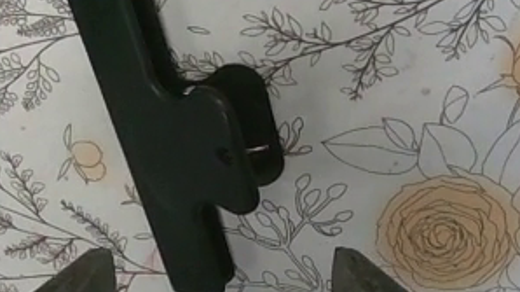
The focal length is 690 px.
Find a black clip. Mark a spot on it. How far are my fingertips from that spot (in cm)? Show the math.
Where the fingertips would meet: pixel (222, 265), depth ≈ 14.9 cm
Black clip: pixel (199, 142), depth ≈ 17.7 cm
Forward = object depth - fingertip depth = 17.7 - 14.9 = 2.8 cm
Right of the fingertips ≈ -0.6 cm
Down from the fingertips ≈ -2.8 cm
Total distance = sqrt(forward^2 + right^2 + down^2) = sqrt(2.8^2 + (-0.6)^2 + (-2.8)^2) = 4.0 cm
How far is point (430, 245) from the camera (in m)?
0.198
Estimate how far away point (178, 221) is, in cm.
19.8
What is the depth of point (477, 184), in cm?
18.7
